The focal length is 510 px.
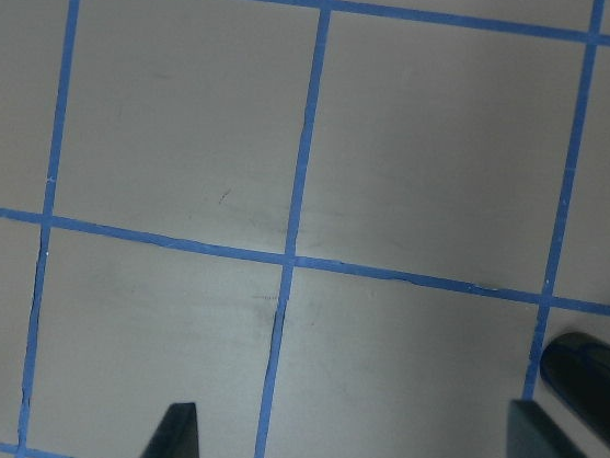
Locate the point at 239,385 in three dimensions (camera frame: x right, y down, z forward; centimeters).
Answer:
(-6.4, 15.2, 49.3)

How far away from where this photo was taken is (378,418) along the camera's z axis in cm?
48.4

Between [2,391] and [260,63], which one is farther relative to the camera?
[2,391]

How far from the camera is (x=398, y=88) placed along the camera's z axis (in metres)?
0.464

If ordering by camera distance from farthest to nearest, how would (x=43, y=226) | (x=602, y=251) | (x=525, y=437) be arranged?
(x=43, y=226)
(x=602, y=251)
(x=525, y=437)

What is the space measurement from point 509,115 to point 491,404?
26.9cm

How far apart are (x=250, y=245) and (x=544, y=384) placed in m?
0.304

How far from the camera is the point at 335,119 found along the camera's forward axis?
0.470 metres

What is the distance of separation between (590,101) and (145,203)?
422 mm

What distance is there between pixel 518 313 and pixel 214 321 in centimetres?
28.7

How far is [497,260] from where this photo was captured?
1.530 feet

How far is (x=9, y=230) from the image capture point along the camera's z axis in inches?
19.77

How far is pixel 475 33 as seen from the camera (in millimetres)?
456

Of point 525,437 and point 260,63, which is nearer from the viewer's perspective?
point 525,437

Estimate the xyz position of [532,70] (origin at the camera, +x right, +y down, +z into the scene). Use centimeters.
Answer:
(20.5, -14.3, 45.4)

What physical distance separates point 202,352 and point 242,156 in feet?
0.635

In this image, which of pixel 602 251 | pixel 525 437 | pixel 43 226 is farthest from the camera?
pixel 43 226

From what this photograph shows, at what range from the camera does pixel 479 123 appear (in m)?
0.460

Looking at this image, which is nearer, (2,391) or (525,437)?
(525,437)

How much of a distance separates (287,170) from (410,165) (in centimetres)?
11.4

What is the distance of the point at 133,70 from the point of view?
1.584ft

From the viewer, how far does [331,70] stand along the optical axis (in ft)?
1.535

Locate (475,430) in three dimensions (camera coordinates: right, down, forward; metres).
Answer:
(0.162, 0.190, 0.477)
